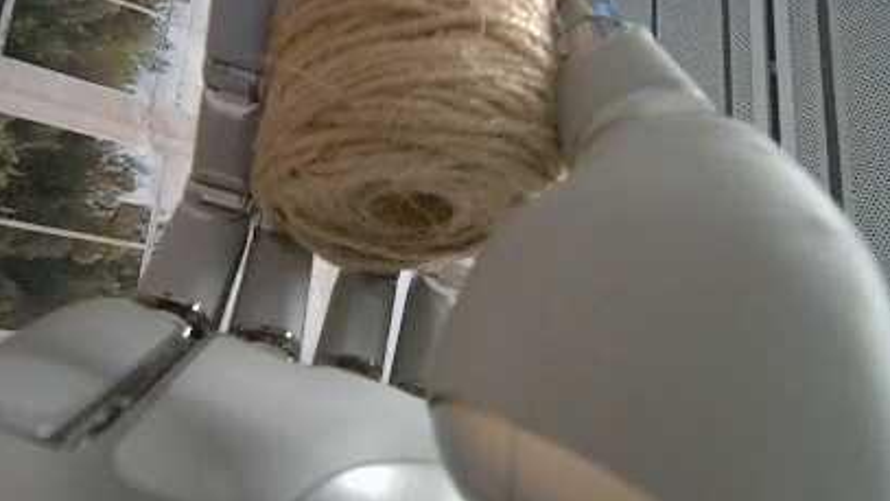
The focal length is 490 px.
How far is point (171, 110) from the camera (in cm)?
43.7
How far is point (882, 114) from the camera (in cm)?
99.0
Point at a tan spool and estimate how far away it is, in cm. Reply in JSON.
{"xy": [416, 40], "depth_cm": 8.5}
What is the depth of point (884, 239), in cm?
95.5
